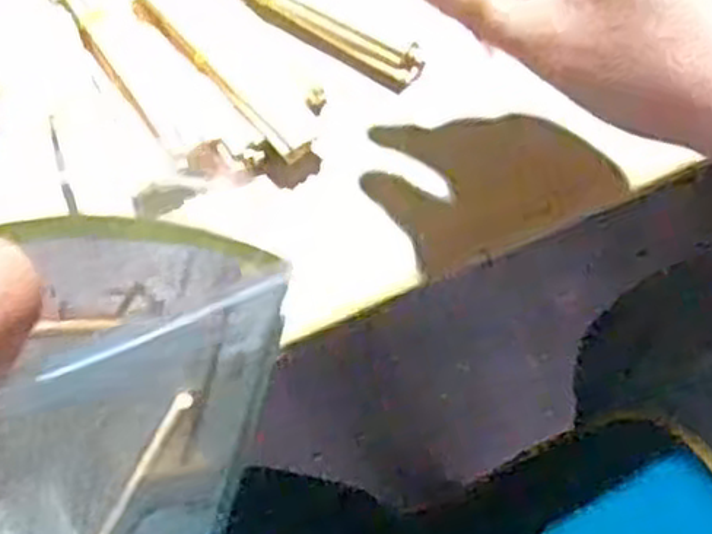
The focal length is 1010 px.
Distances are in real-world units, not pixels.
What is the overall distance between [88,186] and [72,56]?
0.192 ft

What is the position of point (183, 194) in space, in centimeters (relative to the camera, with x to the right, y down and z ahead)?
(-6.7, -2.8, 38.8)

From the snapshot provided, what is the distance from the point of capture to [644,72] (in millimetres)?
292

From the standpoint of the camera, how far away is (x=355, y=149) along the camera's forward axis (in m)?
0.409

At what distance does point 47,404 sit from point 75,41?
0.157 metres

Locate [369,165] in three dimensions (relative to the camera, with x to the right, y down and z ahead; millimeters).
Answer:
(5, -41, 407)

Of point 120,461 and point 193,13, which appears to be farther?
point 193,13

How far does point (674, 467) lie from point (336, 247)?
0.284 meters

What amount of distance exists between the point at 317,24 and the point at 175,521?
20.9cm

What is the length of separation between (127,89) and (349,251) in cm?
10.9

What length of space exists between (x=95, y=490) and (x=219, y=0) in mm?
206

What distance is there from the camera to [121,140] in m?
0.389

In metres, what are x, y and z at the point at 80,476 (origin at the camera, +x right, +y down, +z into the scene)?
(-0.095, 0.072, 0.351)

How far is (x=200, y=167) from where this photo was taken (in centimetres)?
39.2

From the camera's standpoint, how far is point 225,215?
39.2 cm

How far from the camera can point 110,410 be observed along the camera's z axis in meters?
0.336

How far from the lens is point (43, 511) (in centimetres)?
35.8

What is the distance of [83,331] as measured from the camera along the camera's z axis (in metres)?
0.316

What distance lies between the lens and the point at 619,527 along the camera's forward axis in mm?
558
